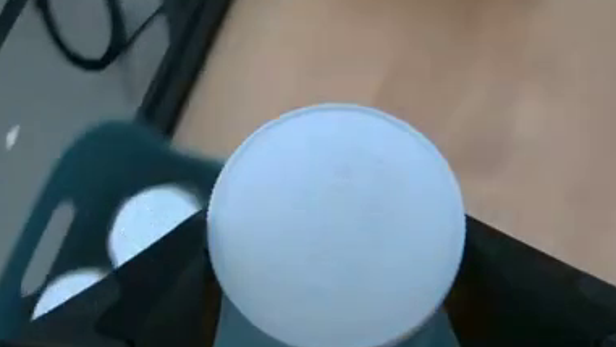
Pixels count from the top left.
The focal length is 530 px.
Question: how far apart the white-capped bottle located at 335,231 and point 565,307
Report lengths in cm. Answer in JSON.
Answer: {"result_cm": 3.5}

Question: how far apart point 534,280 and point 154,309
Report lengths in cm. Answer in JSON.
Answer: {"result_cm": 5.2}

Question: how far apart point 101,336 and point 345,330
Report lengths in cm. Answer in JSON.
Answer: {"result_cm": 3.9}

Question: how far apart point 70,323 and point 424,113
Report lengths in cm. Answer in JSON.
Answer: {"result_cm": 26.5}

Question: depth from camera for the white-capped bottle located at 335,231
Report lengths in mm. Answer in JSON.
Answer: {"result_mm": 89}

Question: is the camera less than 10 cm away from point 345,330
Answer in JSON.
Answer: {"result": true}

